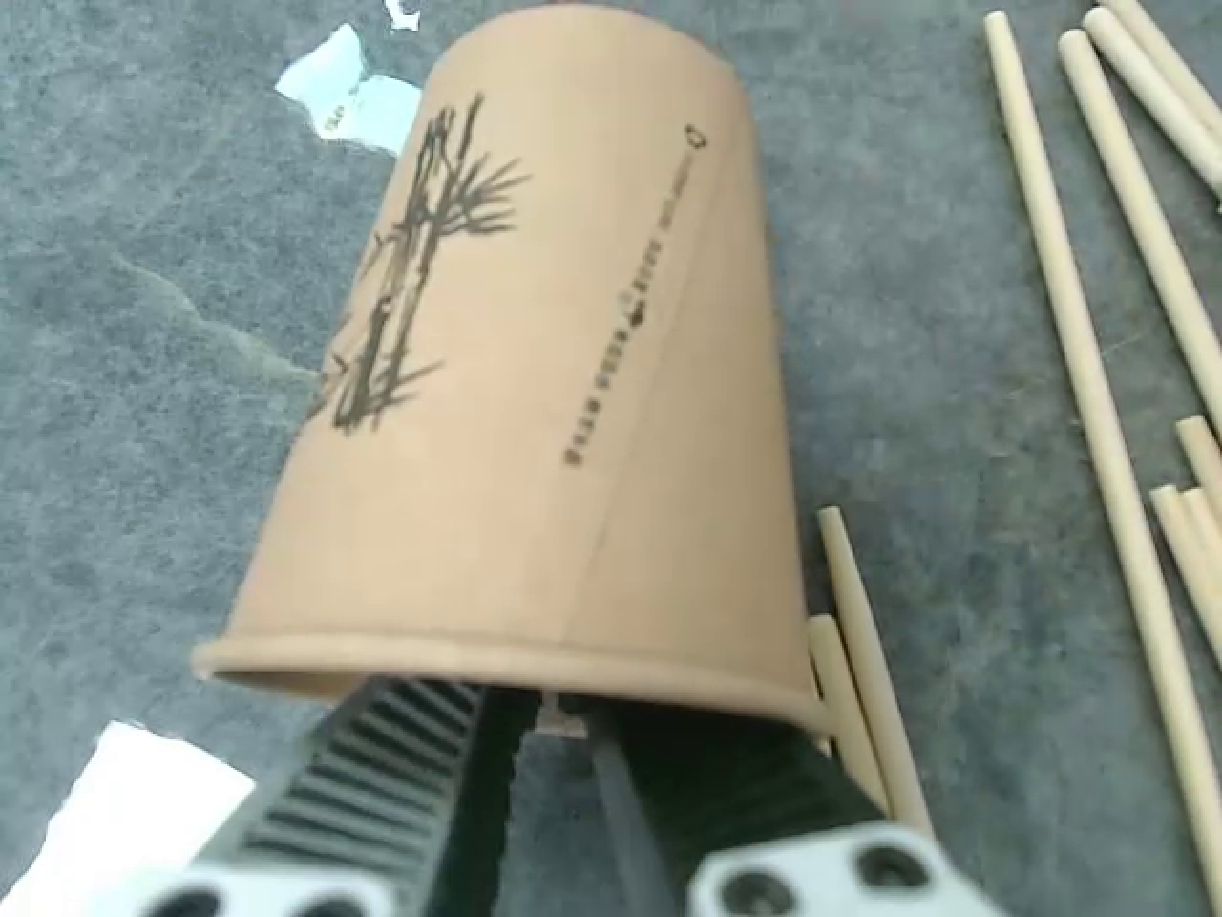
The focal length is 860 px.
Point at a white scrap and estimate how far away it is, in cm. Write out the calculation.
Position in the image: (352, 86)
Edge pixels: (319, 136), (374, 75)
Apparent size = √((374 - 319)² + (136 - 75)²) = 82 px
Physical size ≈ 1.8 cm
Distance from the camera = focal length × physical size / apparent size = 860 × 1.8 / 82 = 18.9 cm
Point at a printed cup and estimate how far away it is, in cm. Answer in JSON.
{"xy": [552, 363], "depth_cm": 8.5}
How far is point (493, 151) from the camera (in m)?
0.10
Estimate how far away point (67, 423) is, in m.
0.16
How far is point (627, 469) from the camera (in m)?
0.08
